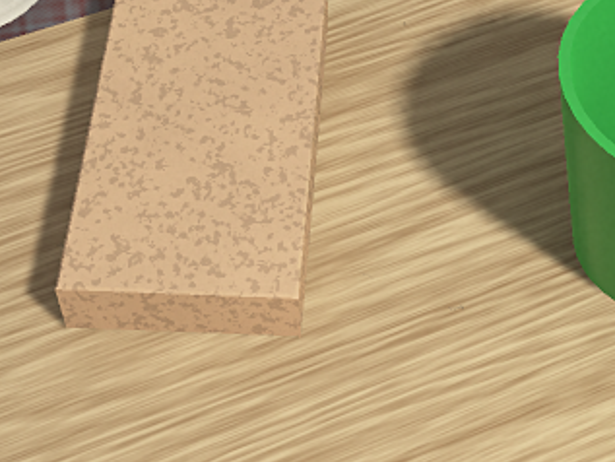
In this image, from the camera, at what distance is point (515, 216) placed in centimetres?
45.0

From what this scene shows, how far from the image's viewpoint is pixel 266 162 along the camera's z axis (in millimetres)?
438

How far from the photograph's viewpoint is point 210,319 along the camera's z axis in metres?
0.423

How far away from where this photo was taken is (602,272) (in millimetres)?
424

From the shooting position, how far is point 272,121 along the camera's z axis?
447mm

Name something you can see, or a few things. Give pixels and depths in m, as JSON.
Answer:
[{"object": "box", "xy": [198, 160], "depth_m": 0.439}]

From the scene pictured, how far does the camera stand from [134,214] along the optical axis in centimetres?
42.9

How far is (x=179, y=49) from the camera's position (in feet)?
1.522
